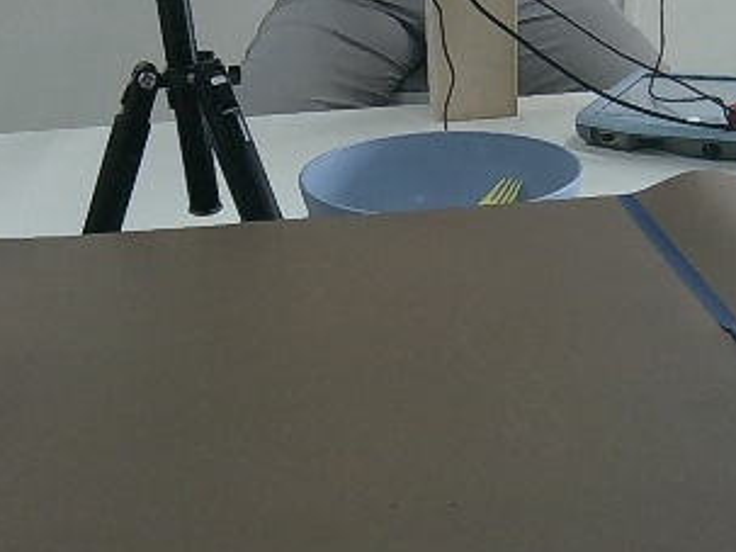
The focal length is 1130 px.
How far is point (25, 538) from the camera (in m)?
0.396
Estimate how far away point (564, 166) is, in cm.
80.1
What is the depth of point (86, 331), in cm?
55.4
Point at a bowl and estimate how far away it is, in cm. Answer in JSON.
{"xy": [421, 171], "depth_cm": 85.6}
